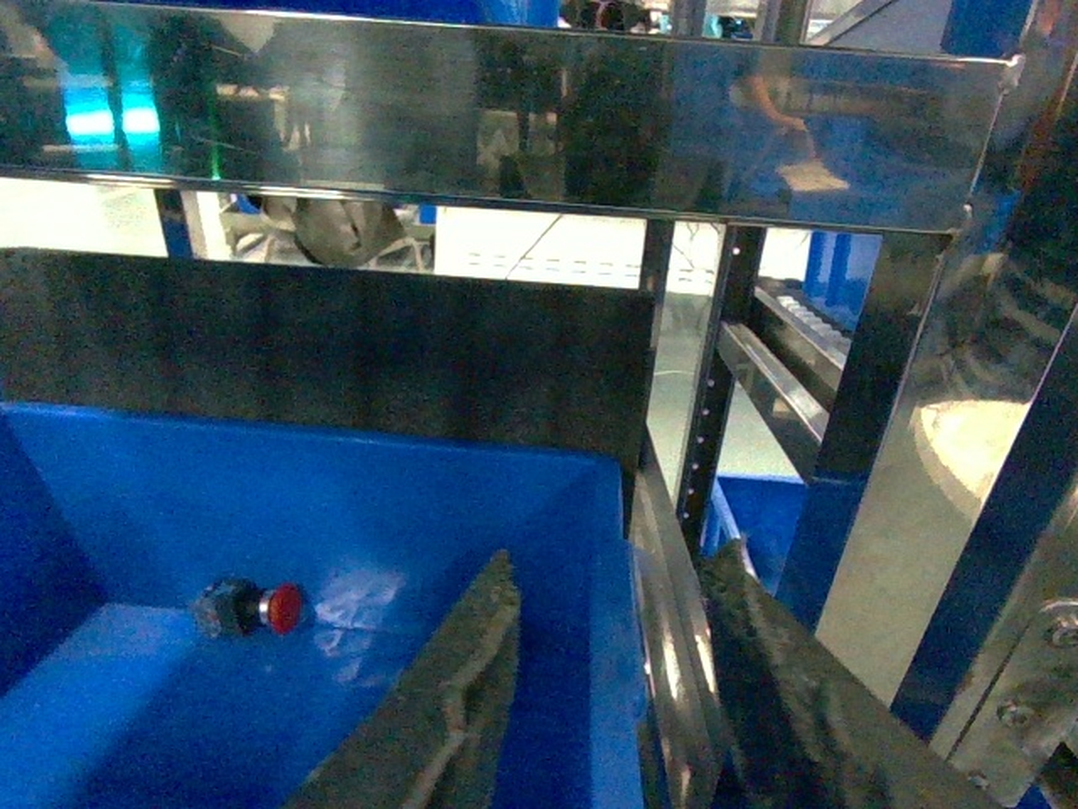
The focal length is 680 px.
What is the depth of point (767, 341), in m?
0.812
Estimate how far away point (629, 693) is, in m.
0.272
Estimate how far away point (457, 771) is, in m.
0.065
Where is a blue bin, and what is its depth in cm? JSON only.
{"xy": [128, 708], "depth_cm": 45.6}
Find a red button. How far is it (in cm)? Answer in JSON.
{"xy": [282, 614], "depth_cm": 50.5}
